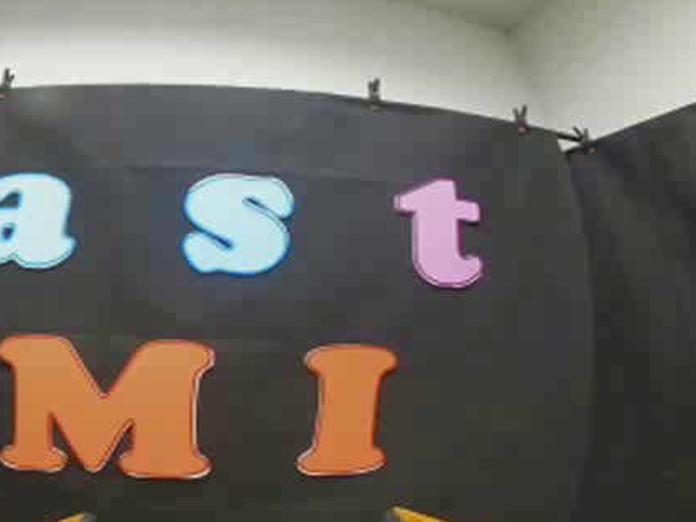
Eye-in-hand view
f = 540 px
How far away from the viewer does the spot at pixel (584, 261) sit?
Roughly 1149 millimeters.
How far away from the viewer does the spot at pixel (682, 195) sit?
Roughly 985 millimeters.
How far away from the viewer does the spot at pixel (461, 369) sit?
Roughly 958 millimeters.
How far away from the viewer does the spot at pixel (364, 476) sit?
Roughly 845 millimeters.
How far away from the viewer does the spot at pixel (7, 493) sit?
Roughly 664 millimeters.
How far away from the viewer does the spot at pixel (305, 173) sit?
Roughly 979 millimeters.
